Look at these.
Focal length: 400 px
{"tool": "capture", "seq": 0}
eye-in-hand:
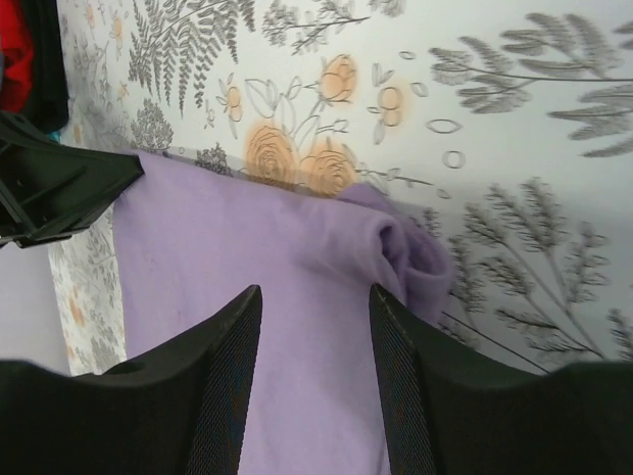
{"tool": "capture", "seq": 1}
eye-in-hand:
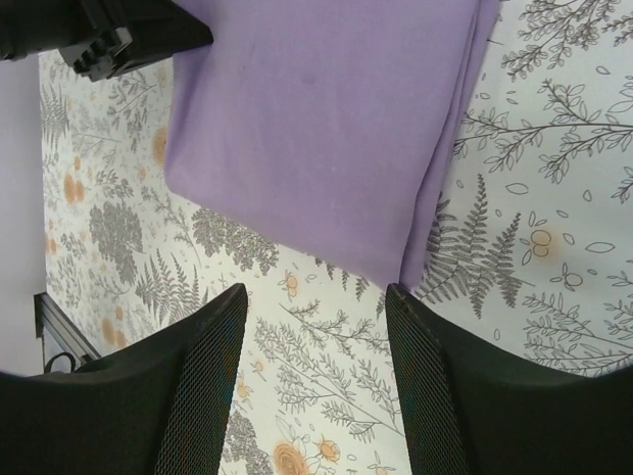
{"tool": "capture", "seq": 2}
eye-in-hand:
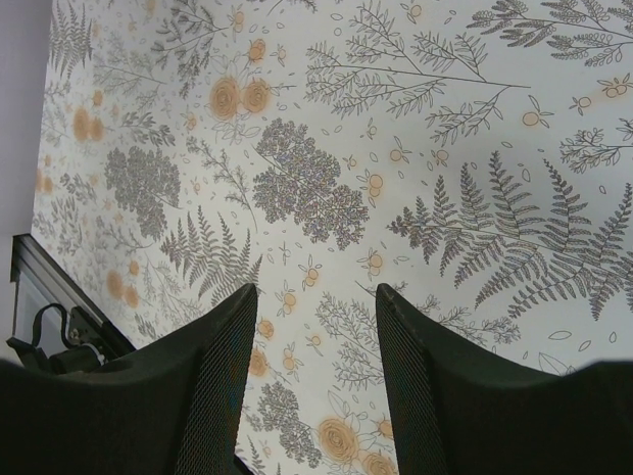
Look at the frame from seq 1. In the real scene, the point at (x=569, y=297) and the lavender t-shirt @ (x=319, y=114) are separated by 18.2 cm, point to point.
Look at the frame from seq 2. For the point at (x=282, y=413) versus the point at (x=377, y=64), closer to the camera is the point at (x=377, y=64).
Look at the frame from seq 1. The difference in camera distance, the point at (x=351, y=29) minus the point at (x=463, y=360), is 16.7 cm.
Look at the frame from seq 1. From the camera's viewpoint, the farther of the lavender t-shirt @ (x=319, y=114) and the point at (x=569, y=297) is the lavender t-shirt @ (x=319, y=114).
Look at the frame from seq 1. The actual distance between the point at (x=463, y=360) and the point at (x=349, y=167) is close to 19.3 cm.
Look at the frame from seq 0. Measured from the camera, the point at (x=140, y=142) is 30.2 cm away.
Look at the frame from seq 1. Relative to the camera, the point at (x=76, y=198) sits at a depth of 58.3 cm.
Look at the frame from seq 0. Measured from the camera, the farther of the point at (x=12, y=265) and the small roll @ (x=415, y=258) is the point at (x=12, y=265).
